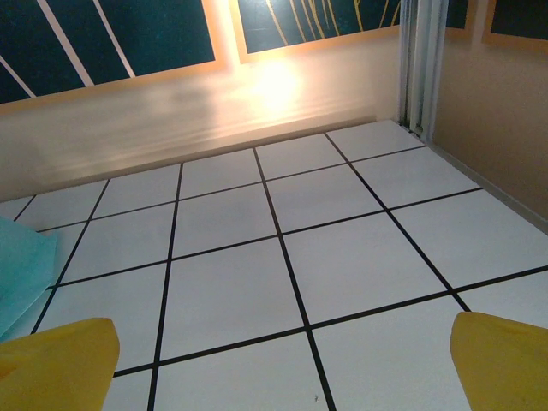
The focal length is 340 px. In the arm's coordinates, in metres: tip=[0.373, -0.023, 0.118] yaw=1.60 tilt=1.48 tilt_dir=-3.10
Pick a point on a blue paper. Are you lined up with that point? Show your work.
Blue paper: at (27, 252)
Where the gripper would land if it went straight down: below the picture
Gap right in the picture ≈ -0.262 m
Gap up in the picture ≈ 0.195 m
Picture right, in the arm's axes = (cos(yaw), sin(yaw)) = (cos(1.60), sin(1.60)) = (-0.029, 1.000)
Picture up, in the arm's axes = (-sin(yaw), cos(yaw)) = (-1.000, -0.029)
Move = gap right · picture right + gap up · picture up = -0.262 · (-0.029, 1.000) + 0.195 · (-1.000, -0.029) = (-0.187, -0.268) m
New position = tip + move = (0.373, -0.023) + (-0.187, -0.268) = (0.186, -0.291) m
Length of the move = √((-0.187)² + (-0.268)²) = 0.327 m
Lined up (within 0.02 m)? 0.327 ≥ 0.02, so no
